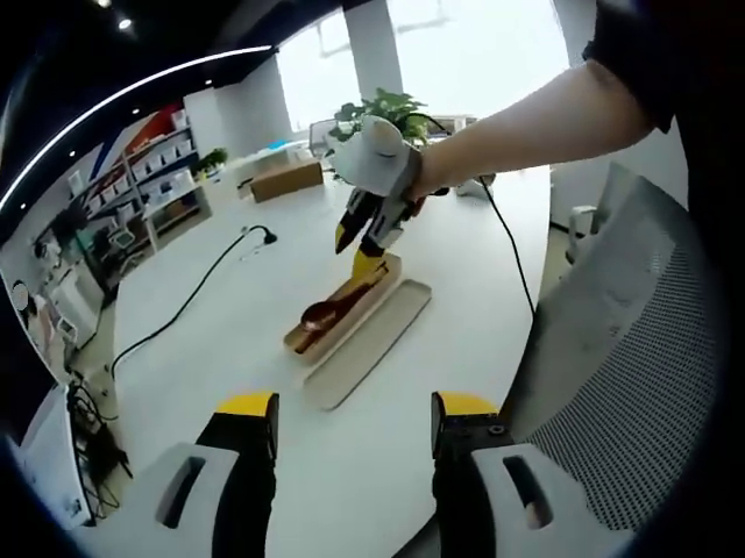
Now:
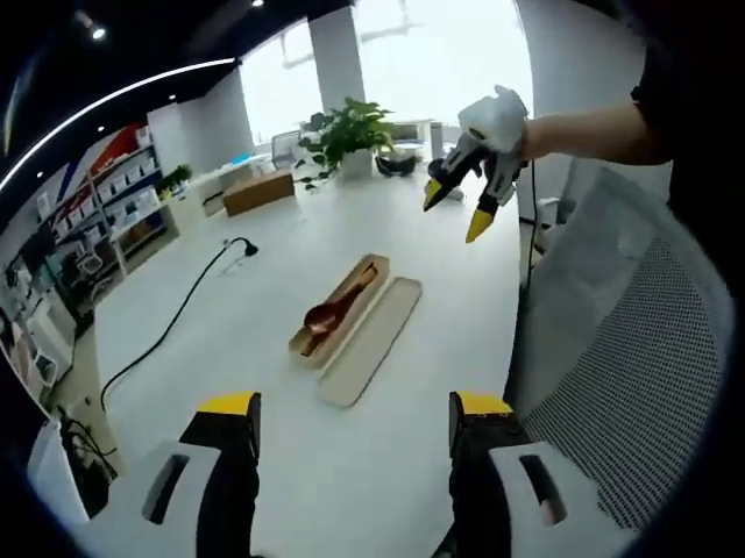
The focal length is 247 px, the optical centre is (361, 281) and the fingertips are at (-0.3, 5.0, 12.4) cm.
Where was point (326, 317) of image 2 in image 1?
[325, 315]
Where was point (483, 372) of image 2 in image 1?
[487, 377]
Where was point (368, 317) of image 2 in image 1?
[371, 318]
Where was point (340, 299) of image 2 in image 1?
[344, 297]
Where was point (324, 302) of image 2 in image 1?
[326, 300]
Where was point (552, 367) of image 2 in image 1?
[567, 377]
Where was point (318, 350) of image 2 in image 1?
[312, 347]
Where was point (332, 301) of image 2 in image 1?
[335, 299]
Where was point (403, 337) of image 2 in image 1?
[405, 339]
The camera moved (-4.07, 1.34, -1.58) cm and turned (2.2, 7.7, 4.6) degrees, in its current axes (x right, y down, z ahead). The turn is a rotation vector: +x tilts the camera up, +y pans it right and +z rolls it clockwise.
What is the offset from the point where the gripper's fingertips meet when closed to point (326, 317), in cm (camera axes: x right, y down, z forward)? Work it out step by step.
In image 1: (325, 315)
Lens distortion: small
Without the rotation = (325, 315) rotated by (-2.2, -7.7, -4.6) degrees = (293, 330)
Parallax in x = 293 - 326 = -33 px
Pixels from centre = 293 - 361 = -68 px
Depth = (focal length · move right - pixels from centre · move ahead) / parallax = (247 · (-4.07) - (-68) · (-1.58)) / (-33) = (-1005.29 - 107.44) / (-33) = -1112.73 / (-33) = 33.7 cm
Right of the camera ≈ -4.9 cm
Down from the camera ≈ 5.1 cm
From the fingertips = (right, down, depth) - fingertips = (-4.9, 5.1, 33.7) - (-0.3, 5.0, 12.4) = (-4.6, 0.1, 21.3) cm
Between the fingers? no
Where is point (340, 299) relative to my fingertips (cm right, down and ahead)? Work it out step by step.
In image 1: (344, 297)
Lens distortion: small
Without the rotation = (344, 297) rotated by (-2.2, -7.7, -4.6) degrees = (312, 310)
Parallax in x = 312 - 340 = -28 px
Pixels from centre = 312 - 361 = -49 px
Depth = (focal length · move right - pixels from centre · move ahead) / parallax = (247 · (-4.07) - (-49) · (-1.58)) / (-28) = (-1005.29 - 77.42) / (-28) = -1082.71 / (-28) = 38.7 cm
Right of the camera = (x - centre x) · depth / focal length = (340 - 361) · 38.7 / 247 = -3.3 cm
Down from the camera = (y - centre y) · depth / focal length = (299 - 281) · 38.7 / 247 = 2.8 cm
From the fingertips = (right, down, depth) - fingertips = (-3.3, 2.8, 38.7) - (-0.3, 5.0, 12.4) = (-3.0, -2.2, 26.3) cm
Between the fingers? no
